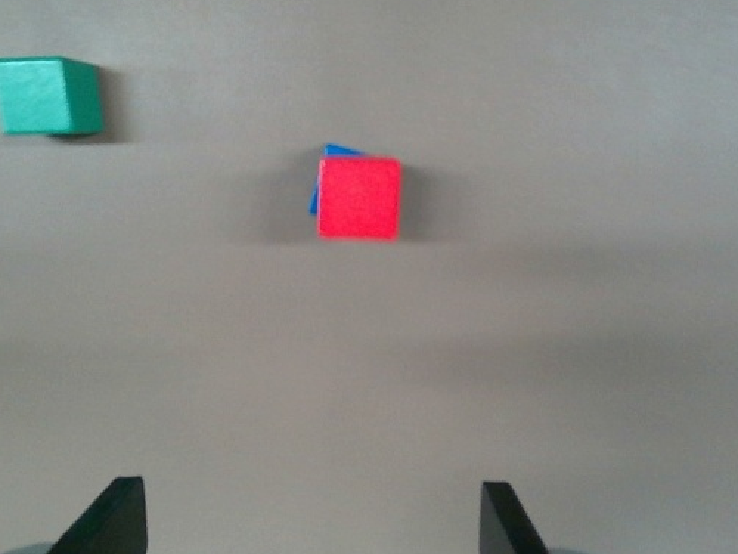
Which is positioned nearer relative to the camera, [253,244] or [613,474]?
[253,244]

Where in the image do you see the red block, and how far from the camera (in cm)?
(359, 200), 35.4 cm

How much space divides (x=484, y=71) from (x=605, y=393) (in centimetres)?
28.6

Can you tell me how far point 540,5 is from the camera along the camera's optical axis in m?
0.417

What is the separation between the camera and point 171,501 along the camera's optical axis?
514 mm

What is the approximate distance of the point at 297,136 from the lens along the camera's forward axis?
1.433 ft

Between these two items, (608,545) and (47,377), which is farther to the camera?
(608,545)

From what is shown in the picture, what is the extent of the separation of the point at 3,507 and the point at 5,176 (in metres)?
0.307

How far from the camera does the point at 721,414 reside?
1.634 feet

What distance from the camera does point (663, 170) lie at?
1.465ft

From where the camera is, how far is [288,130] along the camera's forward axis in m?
0.436

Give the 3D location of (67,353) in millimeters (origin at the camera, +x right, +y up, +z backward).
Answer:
(-258, -65, -478)

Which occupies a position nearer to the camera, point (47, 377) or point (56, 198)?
point (56, 198)

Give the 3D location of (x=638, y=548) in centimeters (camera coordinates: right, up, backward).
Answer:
(25.2, -25.5, -53.1)

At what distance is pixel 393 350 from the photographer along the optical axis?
1.575ft

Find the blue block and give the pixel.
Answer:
(329, 151)

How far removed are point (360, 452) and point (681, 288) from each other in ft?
0.992

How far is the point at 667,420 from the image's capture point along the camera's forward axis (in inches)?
19.66

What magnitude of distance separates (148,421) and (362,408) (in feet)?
0.619
